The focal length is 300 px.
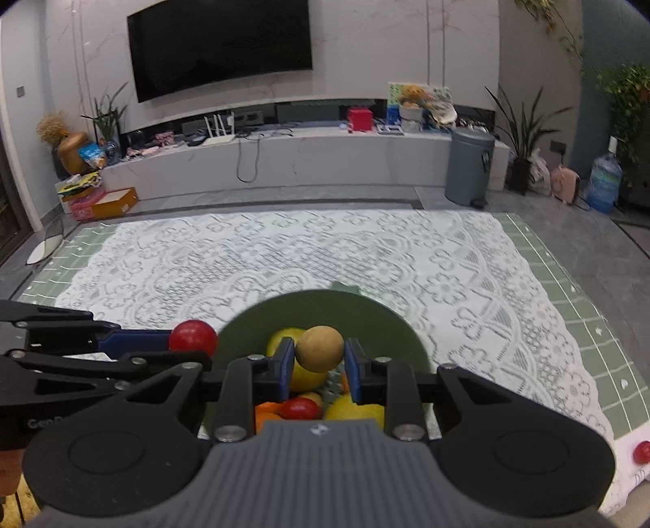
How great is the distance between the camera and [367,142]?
1.583 metres

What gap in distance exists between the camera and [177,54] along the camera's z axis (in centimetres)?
139.2

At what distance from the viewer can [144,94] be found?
60.87 inches

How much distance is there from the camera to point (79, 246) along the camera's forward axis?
599 mm

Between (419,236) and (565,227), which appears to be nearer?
(419,236)

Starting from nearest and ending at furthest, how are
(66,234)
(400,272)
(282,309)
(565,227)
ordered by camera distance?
(282,309) < (400,272) < (565,227) < (66,234)

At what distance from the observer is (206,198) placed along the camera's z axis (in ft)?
5.817

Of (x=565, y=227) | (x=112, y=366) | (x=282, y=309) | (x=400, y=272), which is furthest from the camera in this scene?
(x=565, y=227)

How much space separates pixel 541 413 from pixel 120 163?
7.834 ft

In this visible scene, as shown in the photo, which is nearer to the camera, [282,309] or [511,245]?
[282,309]

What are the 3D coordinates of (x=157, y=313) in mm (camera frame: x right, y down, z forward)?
(-243, 61, 408)

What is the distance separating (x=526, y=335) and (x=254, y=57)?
186.9 centimetres

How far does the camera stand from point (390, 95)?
5.292 ft

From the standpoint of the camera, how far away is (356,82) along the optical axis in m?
1.585

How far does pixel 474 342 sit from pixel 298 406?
0.750ft

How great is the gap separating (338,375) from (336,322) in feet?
0.198

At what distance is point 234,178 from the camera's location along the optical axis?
1.762m

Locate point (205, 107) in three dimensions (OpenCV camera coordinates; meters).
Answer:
(-0.759, -1.104, 1.702)

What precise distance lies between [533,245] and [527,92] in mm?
1784

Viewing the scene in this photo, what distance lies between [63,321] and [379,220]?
537mm

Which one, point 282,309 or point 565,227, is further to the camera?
point 565,227

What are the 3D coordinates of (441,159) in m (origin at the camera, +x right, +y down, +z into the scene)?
(0.705, -0.665, 1.586)

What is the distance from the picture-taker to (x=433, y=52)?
140.0 centimetres
